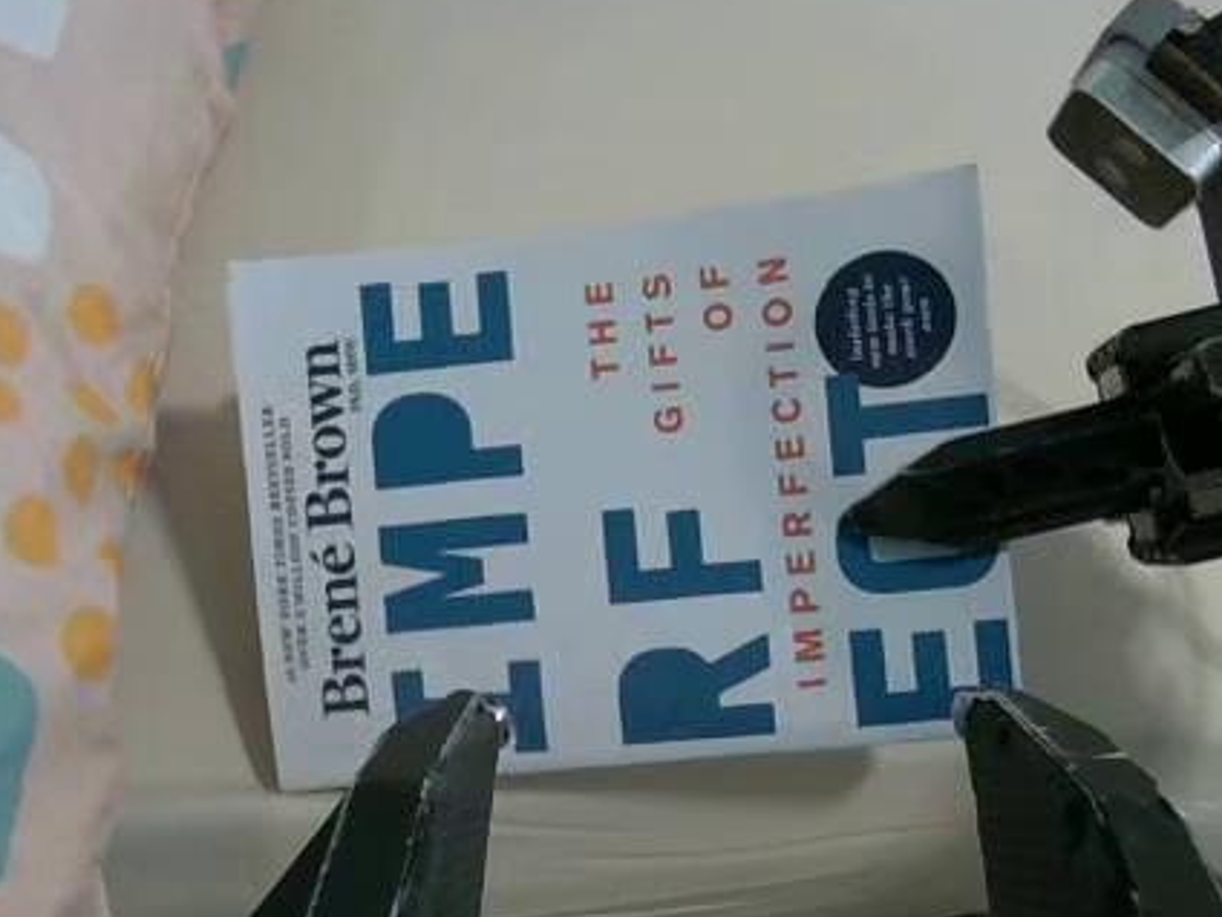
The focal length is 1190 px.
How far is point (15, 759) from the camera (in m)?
0.237
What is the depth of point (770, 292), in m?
0.286
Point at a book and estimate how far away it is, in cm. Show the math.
Pixel: (557, 468)
Edges: (252, 521), (912, 457)
Span in pixels = √((912 - 252)² + (521 - 457)²) = 663 px
True span ≈ 16.3 cm
Depth = focal length · true span / span in pixels = 1190 · 16.3 / 663 = 29.3 cm
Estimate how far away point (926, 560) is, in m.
0.288
